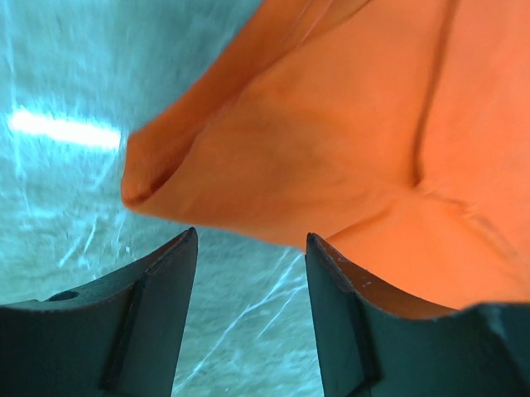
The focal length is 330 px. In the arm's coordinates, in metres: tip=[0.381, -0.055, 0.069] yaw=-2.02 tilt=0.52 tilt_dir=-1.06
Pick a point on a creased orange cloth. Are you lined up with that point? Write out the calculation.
Creased orange cloth: at (365, 124)
Spot straight below the gripper: (235, 207)
Offset right in the image: about 0.082 m
Offset up in the image: about 0.037 m
Image right, in the arm's axes = (cos(yaw), sin(yaw)) = (cos(-2.02), sin(-2.02)) = (-0.434, -0.901)
Image up, in the arm's axes = (-sin(yaw), cos(yaw)) = (0.901, -0.434)
Move = offset right * image right + offset up * image up = 0.082 * (-0.434, -0.901) + 0.037 * (0.901, -0.434) = (-0.002, -0.090) m
Goal = tip + move = (0.381, -0.055) + (-0.002, -0.090) = (0.379, -0.145) m
Distance to move = sqrt((-0.002)^2 + (-0.090)^2) = 0.090 m
Lined up (within 0.02 m)? 0.090 >= 0.02, so no
